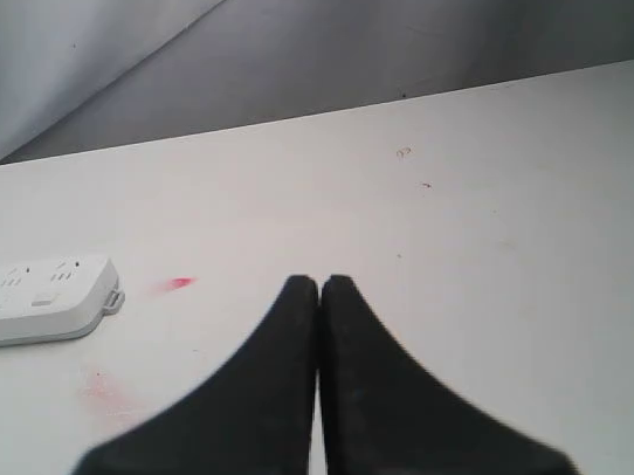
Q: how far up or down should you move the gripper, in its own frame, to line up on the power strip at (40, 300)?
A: 0.149 m down
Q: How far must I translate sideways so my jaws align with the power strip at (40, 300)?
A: 0.192 m to the left
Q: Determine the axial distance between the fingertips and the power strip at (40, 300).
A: 0.261 m
